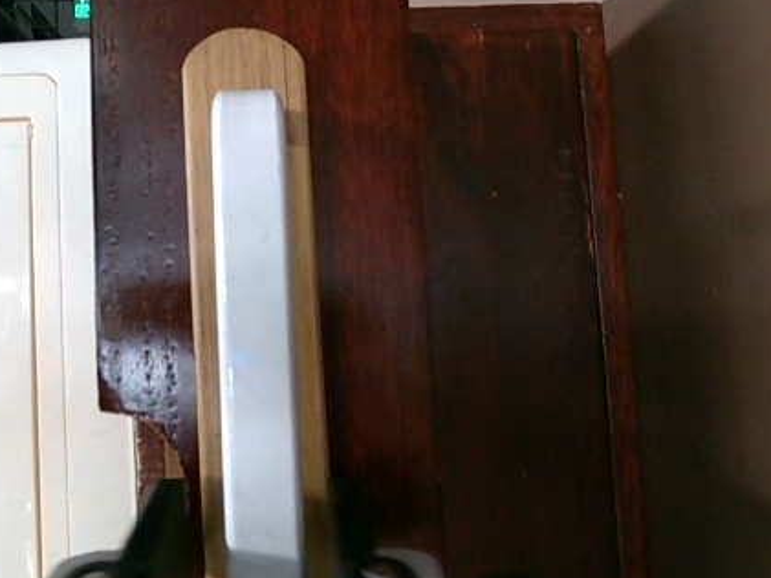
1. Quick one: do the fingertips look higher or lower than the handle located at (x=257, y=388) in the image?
The fingertips are lower in the image.
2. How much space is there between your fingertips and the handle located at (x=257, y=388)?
0.038 m, roughly.
